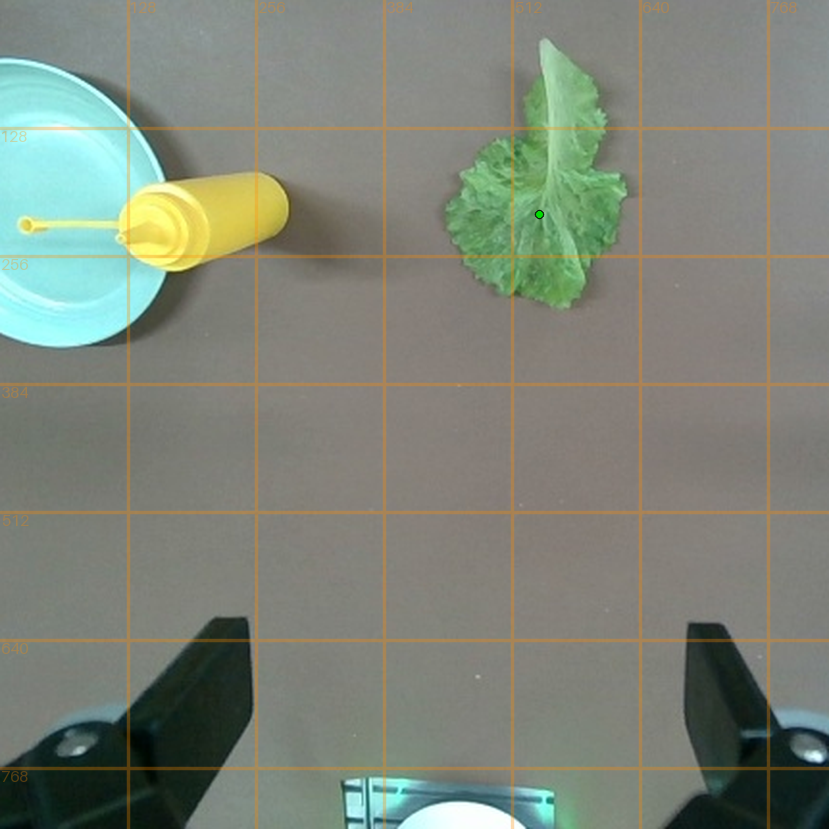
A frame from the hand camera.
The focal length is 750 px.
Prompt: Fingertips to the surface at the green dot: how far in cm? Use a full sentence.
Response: The gap between the jaw tips and the surface at the green dot is about 38.7 cm.

